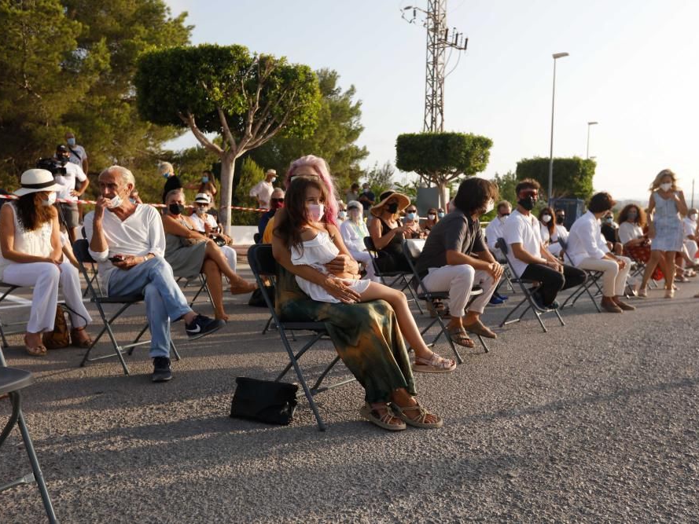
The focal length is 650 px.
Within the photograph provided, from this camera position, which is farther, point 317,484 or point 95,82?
point 95,82

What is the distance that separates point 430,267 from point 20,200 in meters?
3.56

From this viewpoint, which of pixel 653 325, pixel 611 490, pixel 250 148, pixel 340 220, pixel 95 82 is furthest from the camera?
pixel 95 82

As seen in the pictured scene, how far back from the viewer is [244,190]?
26364mm

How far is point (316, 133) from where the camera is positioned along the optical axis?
121ft

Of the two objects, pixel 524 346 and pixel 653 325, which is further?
pixel 653 325

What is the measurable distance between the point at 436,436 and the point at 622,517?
111 cm

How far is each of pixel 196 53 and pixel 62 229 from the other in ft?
29.9

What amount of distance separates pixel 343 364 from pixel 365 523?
2.66 meters

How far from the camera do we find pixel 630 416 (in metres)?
3.80

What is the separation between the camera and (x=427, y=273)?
5.95m

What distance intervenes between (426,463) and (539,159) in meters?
51.4

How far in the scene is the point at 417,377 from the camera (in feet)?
15.4

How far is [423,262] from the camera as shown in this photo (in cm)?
585

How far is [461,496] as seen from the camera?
2.72m

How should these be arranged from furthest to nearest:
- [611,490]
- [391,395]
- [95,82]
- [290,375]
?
[95,82] > [290,375] > [391,395] > [611,490]

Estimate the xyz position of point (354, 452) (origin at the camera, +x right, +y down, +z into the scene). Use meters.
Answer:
(0.02, 0.94, 3.22)

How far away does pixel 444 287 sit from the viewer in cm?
564

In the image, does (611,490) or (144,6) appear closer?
(611,490)

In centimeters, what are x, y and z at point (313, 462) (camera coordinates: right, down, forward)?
(-17, 95, 309)

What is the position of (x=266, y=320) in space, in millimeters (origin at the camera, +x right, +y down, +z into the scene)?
(-922, 645, 7261)

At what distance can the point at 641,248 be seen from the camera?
34.8 ft

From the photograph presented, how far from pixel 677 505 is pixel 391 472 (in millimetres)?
1185
